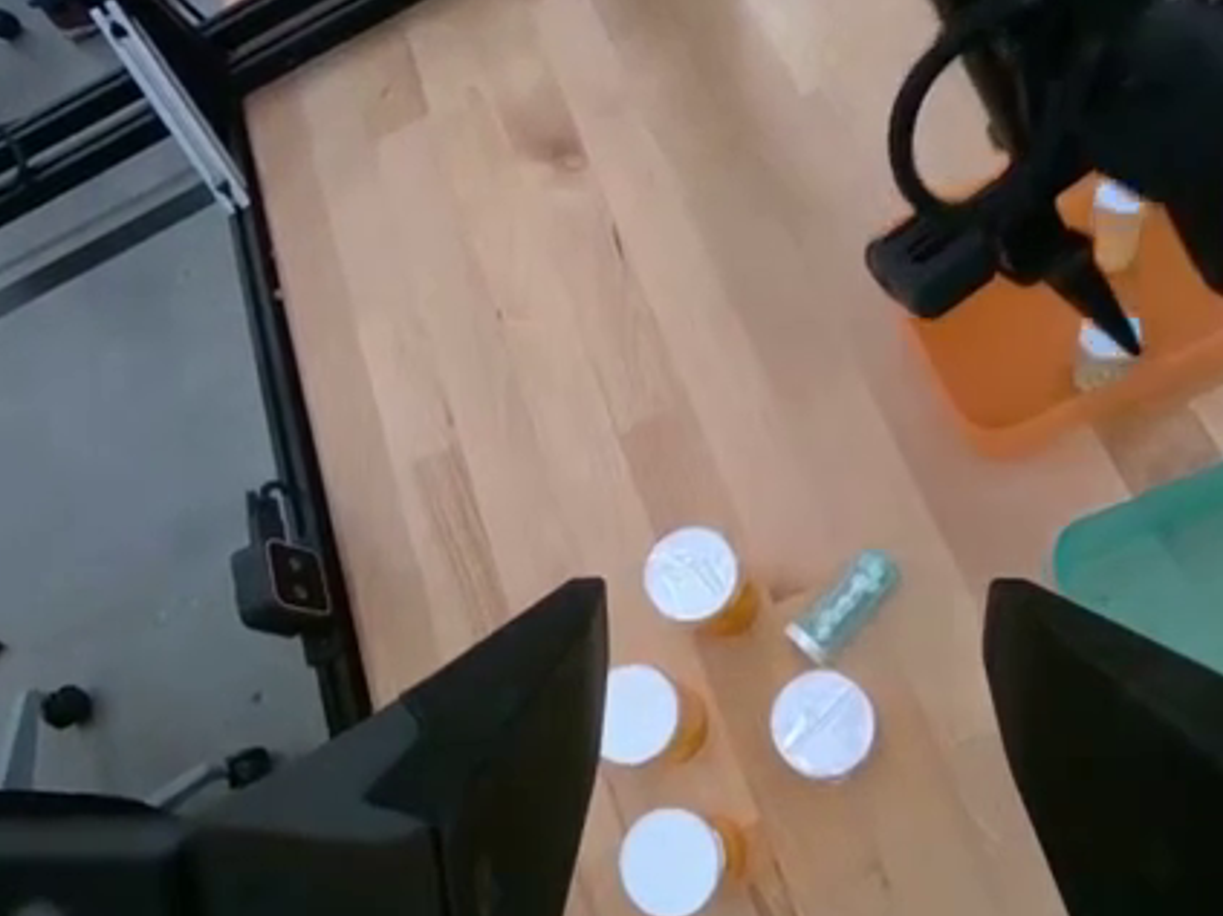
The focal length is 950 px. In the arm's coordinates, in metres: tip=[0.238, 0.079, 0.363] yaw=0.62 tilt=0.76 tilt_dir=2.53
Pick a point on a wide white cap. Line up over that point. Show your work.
Wide white cap: at (675, 859)
Where the gripper would land: (980, 770)
Offset right in the image: about -0.127 m
Offset up in the image: about -0.038 m
Image right, in the arm's axes = (cos(yaw), sin(yaw)) = (cos(0.62), sin(0.62)) = (0.814, 0.581)
Image up, in the arm's axes = (-sin(yaw), cos(yaw)) = (-0.581, 0.814)
Move = offset right * image right + offset up * image up = -0.127 * (0.814, 0.581) + (-0.038) * (-0.581, 0.814) = (-0.081, -0.105) m
Goal = tip + move = (0.238, 0.079) + (-0.081, -0.105) = (0.157, -0.026) m
Length of the move = sqrt((-0.081)^2 + (-0.105)^2) = 0.133 m
Lined up already (within 0.02 m)? 0.133 >= 0.02, so no
